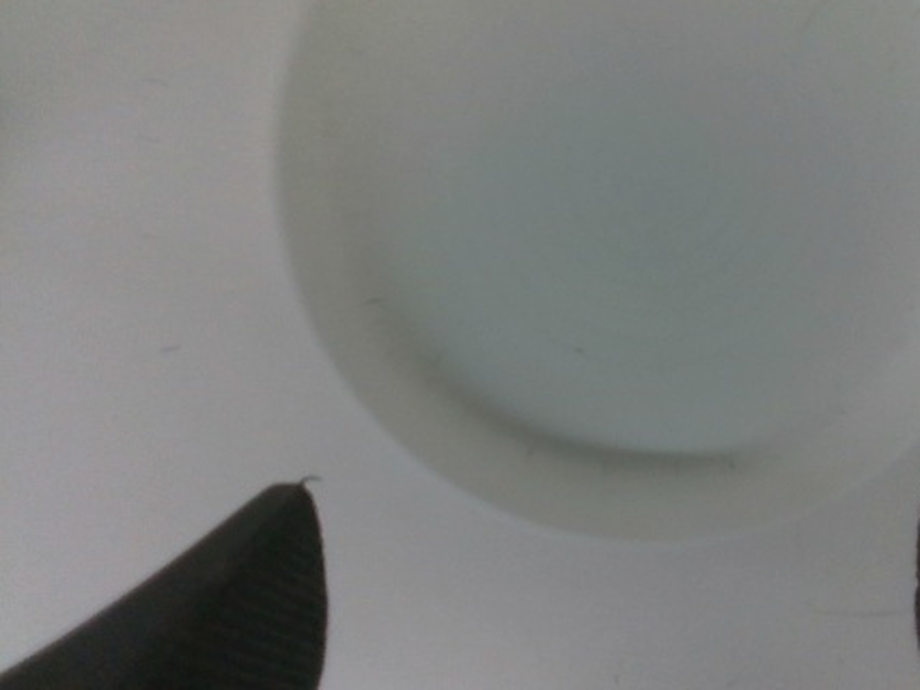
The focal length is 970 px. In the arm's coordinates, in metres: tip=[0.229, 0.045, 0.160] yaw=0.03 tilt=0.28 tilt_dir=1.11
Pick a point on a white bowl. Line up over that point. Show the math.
White bowl: at (664, 216)
Where the gripper would land: (535, 362)
Error right in the picture ≈ 0.035 m
Error up in the picture ≈ 0.036 m
Picture right, in the arm's axes = (cos(yaw), sin(yaw)) = (cos(0.03), sin(0.03)) = (1.000, 0.030)
Picture up, in the arm's axes = (-sin(yaw), cos(yaw)) = (-0.030, 1.000)
Move = error right × picture right + error up × picture up = 0.035 × (1.000, 0.030) + 0.036 × (-0.030, 1.000) = (0.034, 0.037) m
Goal = tip + move = (0.229, 0.045) + (0.034, 0.037) = (0.263, 0.082) m
Length of the move = √(0.034² + 0.037²) = 0.050 m
Already lined up (within 0.02 m)? 0.050 ≥ 0.02, so no
